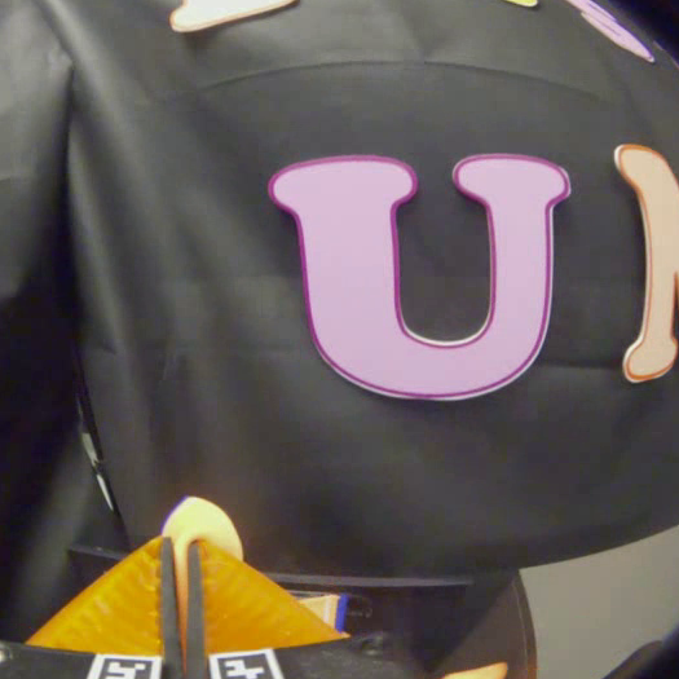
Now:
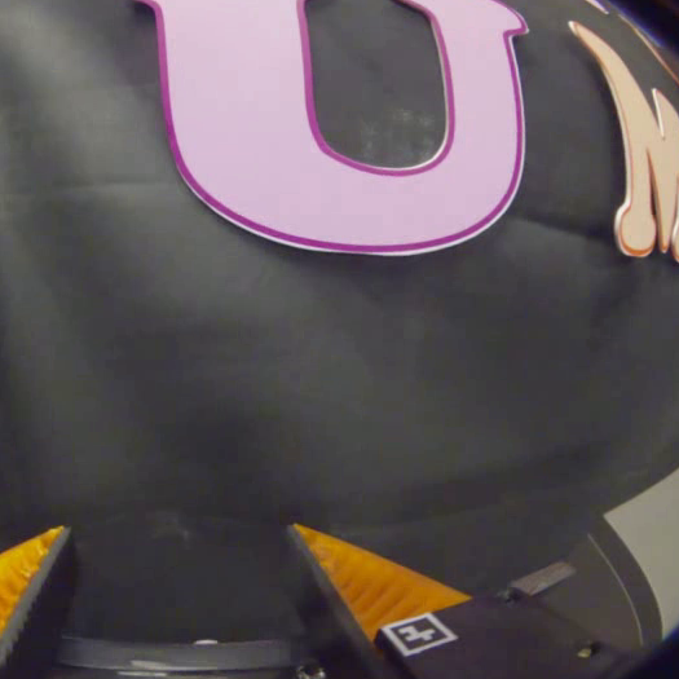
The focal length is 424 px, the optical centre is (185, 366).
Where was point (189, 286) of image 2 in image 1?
[318, 417]
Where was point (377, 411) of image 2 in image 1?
[436, 500]
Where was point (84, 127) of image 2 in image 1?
[256, 311]
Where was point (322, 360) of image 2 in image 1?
[400, 465]
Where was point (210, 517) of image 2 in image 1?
[316, 566]
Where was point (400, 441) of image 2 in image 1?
[453, 522]
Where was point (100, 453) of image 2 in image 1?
[249, 516]
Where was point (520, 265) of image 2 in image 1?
[547, 397]
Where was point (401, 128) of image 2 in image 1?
[462, 301]
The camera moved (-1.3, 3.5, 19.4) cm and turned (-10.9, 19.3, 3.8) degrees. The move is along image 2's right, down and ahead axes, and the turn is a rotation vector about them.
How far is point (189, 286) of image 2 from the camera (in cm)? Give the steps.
Same point in image 1: (318, 417)
Lens distortion: too large to triangulate
Estimated depth ≈ 30.1 cm
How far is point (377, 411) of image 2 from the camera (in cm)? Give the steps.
Same point in image 1: (436, 500)
Lens distortion: too large to triangulate
Estimated depth ≈ 33.3 cm
